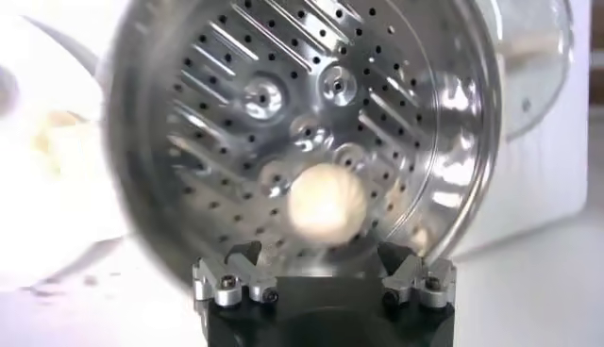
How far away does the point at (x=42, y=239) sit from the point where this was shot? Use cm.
39.0cm
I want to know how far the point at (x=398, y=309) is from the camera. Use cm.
14.2cm
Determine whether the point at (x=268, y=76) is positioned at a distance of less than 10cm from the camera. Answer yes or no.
No
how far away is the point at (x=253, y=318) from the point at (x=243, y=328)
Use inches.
0.3in
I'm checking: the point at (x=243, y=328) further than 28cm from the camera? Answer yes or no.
No
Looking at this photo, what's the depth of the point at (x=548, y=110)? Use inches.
22.5in
